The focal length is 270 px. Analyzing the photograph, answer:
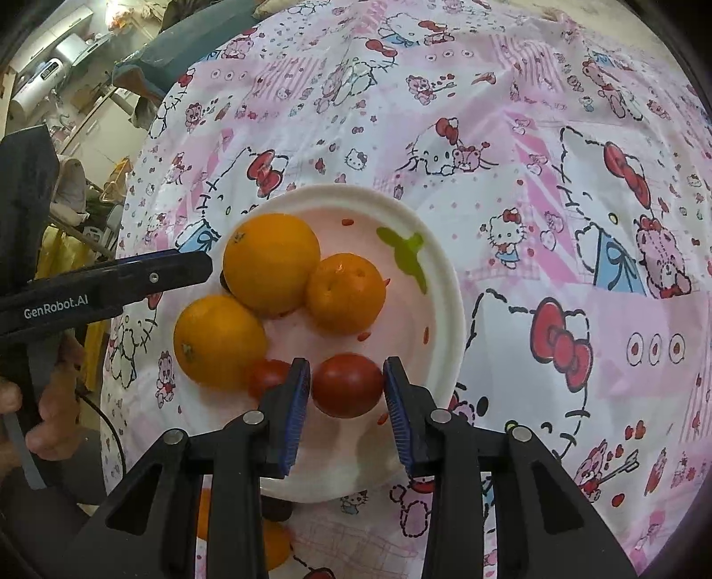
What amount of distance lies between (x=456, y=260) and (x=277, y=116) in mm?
253

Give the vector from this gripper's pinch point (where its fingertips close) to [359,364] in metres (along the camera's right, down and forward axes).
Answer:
(0.005, -0.008, -0.017)

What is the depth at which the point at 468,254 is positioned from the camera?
5.63 inches

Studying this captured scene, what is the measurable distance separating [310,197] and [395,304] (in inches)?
3.70

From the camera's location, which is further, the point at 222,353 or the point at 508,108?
the point at 508,108

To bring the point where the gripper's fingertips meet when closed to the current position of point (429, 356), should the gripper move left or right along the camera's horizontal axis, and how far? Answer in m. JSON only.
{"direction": "right", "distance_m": 0.039}

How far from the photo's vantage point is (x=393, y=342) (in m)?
0.147

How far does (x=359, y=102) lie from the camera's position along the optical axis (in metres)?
0.194

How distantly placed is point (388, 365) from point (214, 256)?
0.160 m

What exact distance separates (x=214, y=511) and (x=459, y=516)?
1.99 inches

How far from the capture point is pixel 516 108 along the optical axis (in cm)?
16.0

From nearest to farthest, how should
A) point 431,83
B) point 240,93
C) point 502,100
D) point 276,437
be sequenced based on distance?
1. point 276,437
2. point 502,100
3. point 431,83
4. point 240,93

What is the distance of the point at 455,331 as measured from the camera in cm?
11.7

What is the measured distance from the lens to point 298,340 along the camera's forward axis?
172 mm

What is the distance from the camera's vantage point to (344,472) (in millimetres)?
116

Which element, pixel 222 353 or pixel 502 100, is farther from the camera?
pixel 502 100

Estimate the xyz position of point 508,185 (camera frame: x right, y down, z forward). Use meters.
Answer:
(0.104, -0.070, 0.142)

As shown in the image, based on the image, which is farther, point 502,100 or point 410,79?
point 410,79

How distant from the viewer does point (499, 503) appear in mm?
49

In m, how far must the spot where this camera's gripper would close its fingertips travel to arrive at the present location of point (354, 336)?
0.033

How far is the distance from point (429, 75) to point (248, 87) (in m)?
0.236

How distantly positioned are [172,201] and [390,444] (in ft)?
0.997

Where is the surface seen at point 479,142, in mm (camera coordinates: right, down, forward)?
(101, -115, 164)

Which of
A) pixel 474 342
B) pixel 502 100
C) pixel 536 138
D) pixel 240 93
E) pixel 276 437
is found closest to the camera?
pixel 276 437

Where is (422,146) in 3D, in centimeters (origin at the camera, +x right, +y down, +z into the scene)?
(5.7, -11.0, 17.4)

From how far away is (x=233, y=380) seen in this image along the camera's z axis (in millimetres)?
146

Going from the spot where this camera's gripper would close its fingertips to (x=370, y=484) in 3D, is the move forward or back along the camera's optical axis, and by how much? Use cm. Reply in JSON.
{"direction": "back", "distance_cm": 2.6}
